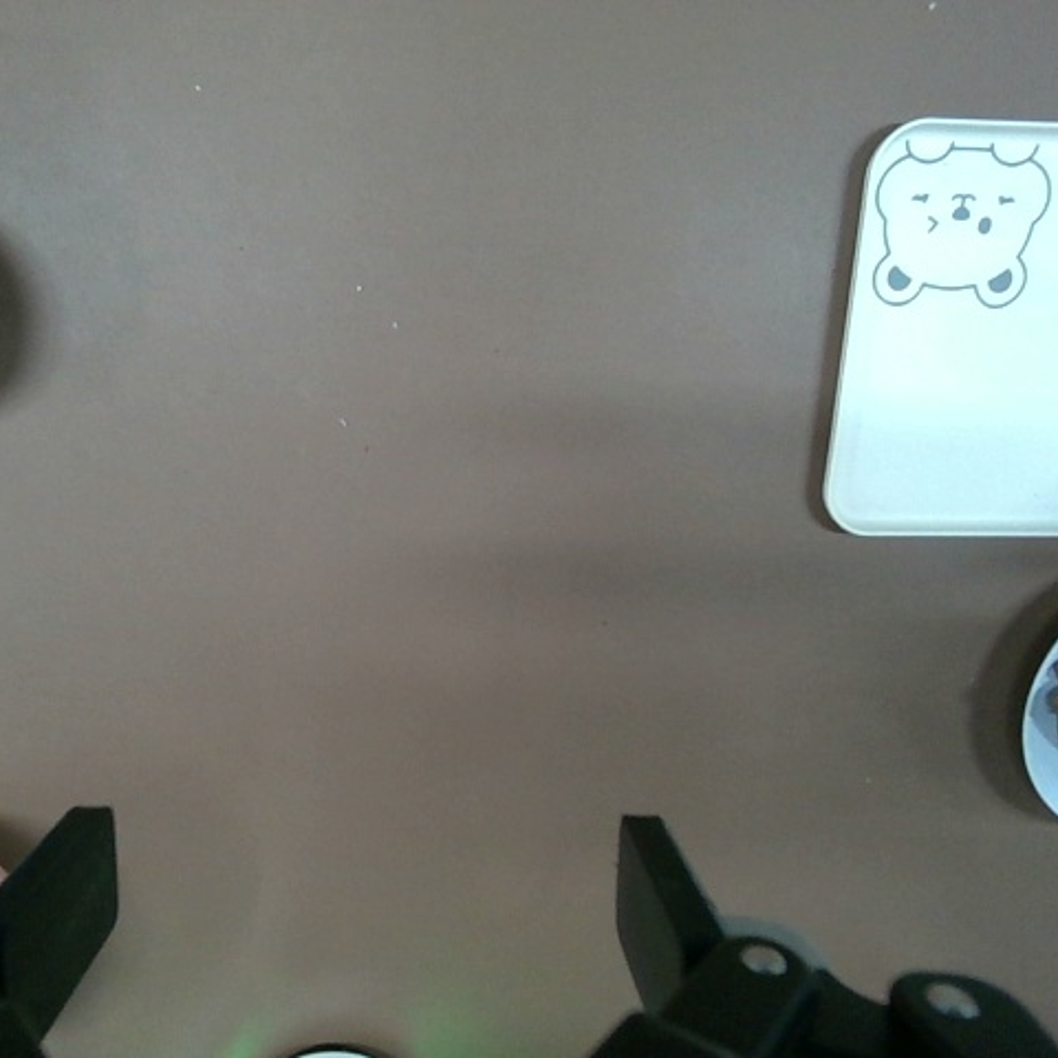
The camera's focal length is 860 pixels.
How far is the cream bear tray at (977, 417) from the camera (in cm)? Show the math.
True span: about 27.1 cm
Opposite edges: (973, 122), (973, 534)
Span in pixels = 534 - 122 = 412 px
Distance from the camera = focal length * true span / span in pixels = 860 * 27.1 / 412 = 56.6 cm
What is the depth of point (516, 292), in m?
0.55
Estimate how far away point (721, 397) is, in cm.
56.9
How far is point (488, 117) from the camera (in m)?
0.52
